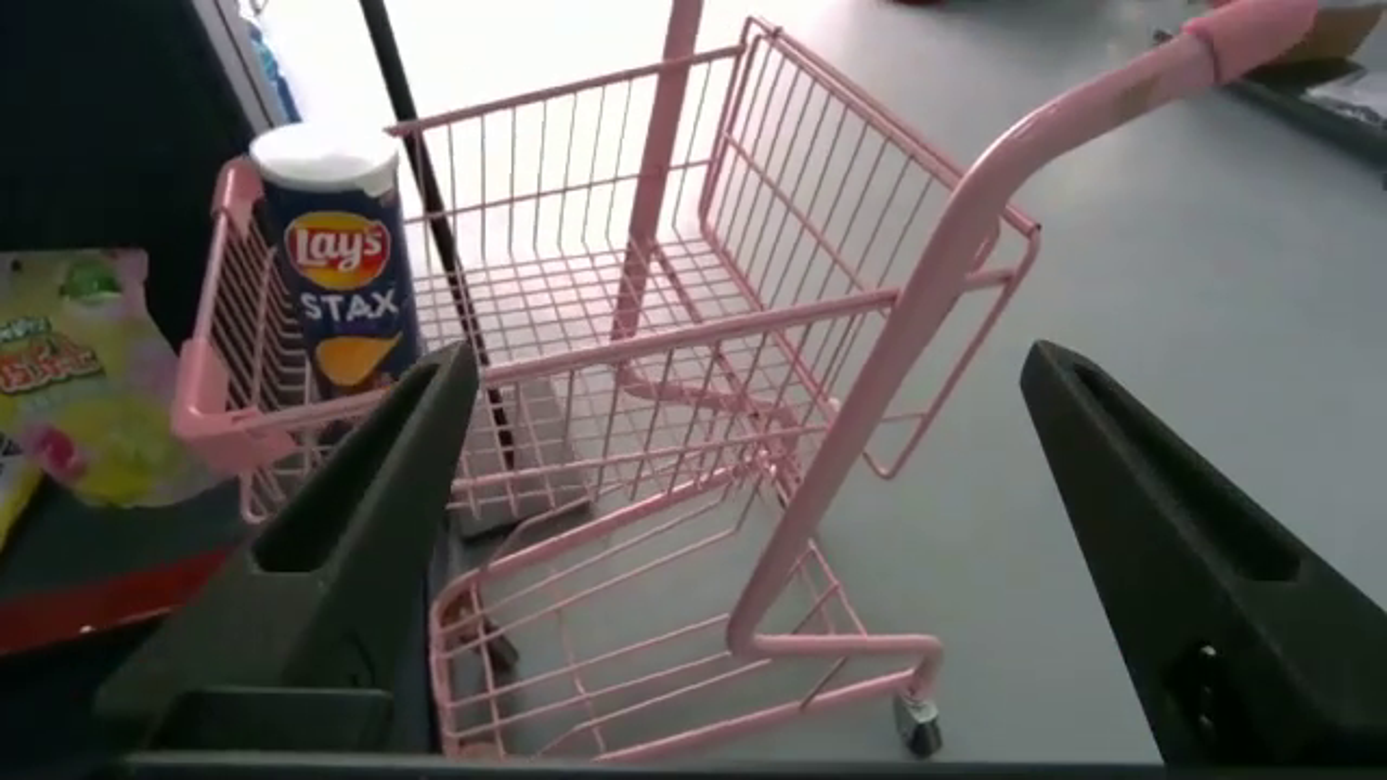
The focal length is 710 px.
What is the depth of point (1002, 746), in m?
0.938
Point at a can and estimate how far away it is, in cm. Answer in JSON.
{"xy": [330, 163], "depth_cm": 35.5}
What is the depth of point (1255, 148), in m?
2.041
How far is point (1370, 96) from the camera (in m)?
2.158
